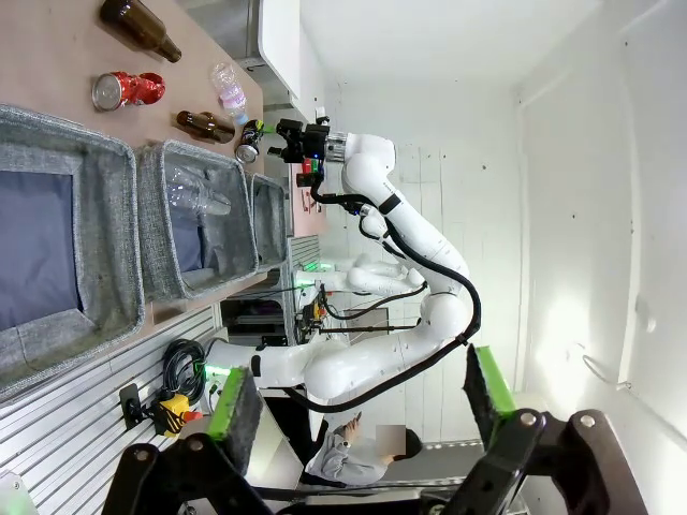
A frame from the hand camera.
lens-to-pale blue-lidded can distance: No pale blue-lidded can visible.
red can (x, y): x=118, y=87
